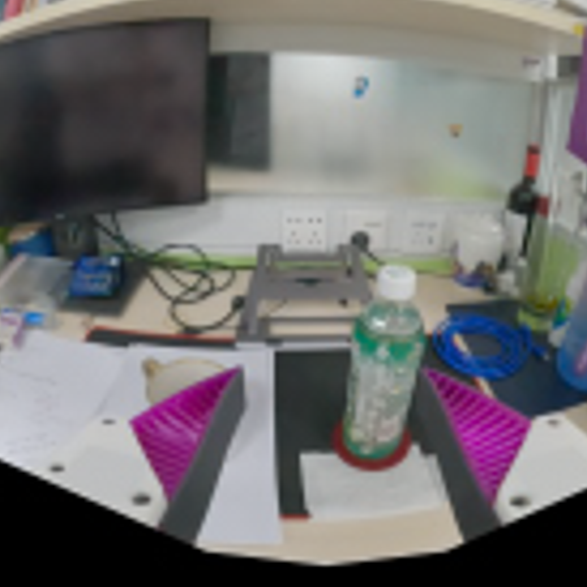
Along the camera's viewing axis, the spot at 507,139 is 0.622 m out.
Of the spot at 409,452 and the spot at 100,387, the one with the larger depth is the spot at 100,387.
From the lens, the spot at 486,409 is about 0.112 m away.
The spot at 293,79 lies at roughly 0.585 m from the camera.
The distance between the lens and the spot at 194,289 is 0.671 m.
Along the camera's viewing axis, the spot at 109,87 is 0.477 m out.
